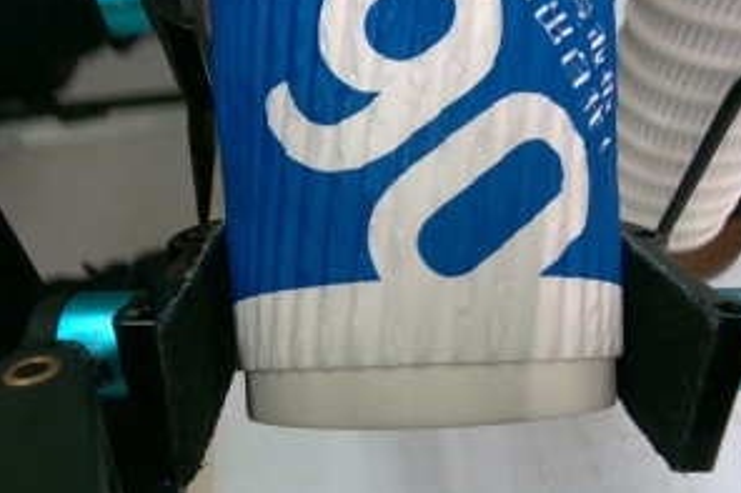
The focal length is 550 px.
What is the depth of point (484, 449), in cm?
23.5
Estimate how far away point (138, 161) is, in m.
1.201
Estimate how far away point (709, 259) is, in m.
0.275
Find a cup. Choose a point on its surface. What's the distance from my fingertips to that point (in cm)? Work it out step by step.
Where the fingertips would meet: pixel (411, 316), depth ≈ 11.2 cm
Cup: pixel (416, 98), depth ≈ 7.5 cm
Ahead = object depth − fingertip depth = 7.5 − 11.2 = -3.7 cm
Right of the fingertips ≈ -0.2 cm
Down from the fingertips ≈ -3.2 cm
Straight-line distance = √(ahead² + right² + down²) = √((-3.7)² + (-0.2)² + (-3.2)²) = 4.9 cm
